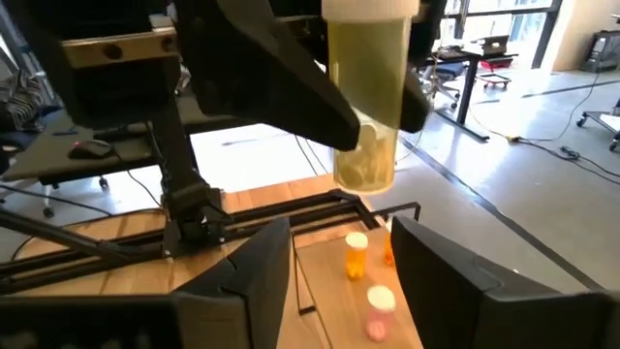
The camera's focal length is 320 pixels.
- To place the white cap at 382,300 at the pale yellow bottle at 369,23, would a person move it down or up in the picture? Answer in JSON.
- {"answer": "up"}
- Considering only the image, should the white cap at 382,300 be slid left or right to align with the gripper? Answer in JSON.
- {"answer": "left"}
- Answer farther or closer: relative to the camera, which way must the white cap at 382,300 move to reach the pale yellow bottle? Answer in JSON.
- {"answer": "closer"}
